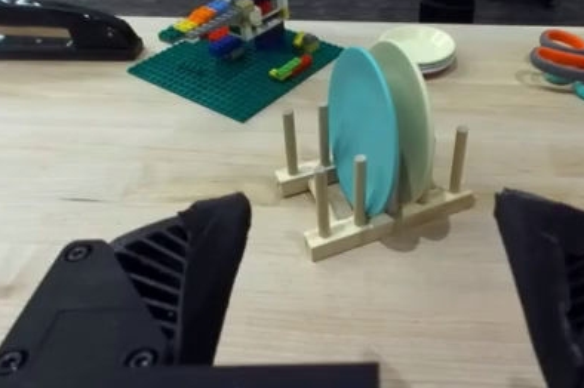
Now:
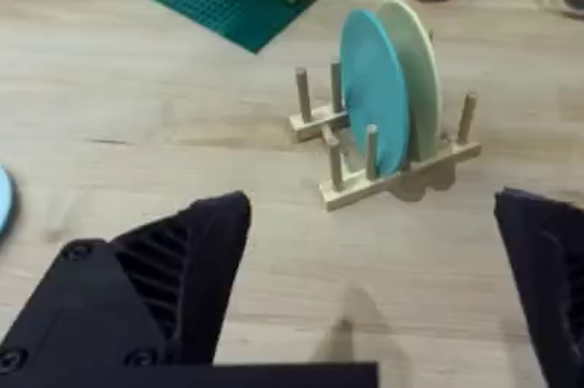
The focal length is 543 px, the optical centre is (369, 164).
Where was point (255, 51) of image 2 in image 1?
[243, 120]
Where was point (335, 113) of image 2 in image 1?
[323, 166]
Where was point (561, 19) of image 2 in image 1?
[543, 93]
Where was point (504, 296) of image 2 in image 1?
[513, 345]
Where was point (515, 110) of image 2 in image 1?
[506, 167]
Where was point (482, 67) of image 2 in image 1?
[470, 131]
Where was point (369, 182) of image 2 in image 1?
[358, 229]
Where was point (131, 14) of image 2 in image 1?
[121, 92]
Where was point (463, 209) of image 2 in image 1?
[460, 257]
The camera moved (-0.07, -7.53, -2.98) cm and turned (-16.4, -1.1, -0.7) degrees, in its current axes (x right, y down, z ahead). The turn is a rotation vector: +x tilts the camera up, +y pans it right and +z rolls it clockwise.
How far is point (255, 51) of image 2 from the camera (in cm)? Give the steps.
Same point in image 1: (243, 120)
Lens distortion: small
Without the rotation = (243, 120) rotated by (16.4, 1.1, 0.7) degrees = (247, -46)
Parallax in y = -46 - 51 = -97 px
Pixels from centre = -46 - 164 = -210 px
Depth = (focal length × move down - pixels from centre × move ahead) / parallax = (543 × (-7.53) - (-210) × (-2.98)) / (-97) = (-4088.79 - 625.8) / (-97) = -4714.59 / (-97) = 48.6 cm
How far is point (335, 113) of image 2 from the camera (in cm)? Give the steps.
Same point in image 1: (323, 166)
Lens distortion: small
Without the rotation = (323, 166) rotated by (16.4, 1.1, 0.7) degrees = (333, 6)
Parallax in y = 6 - 113 = -107 px
Pixels from centre = 6 - 164 = -158 px
Depth = (focal length × move down - pixels from centre × move ahead) / parallax = (543 × (-7.53) - (-158) × (-2.98)) / (-107) = (-4088.79 - 470.84) / (-107) = -4559.63 / (-107) = 42.6 cm
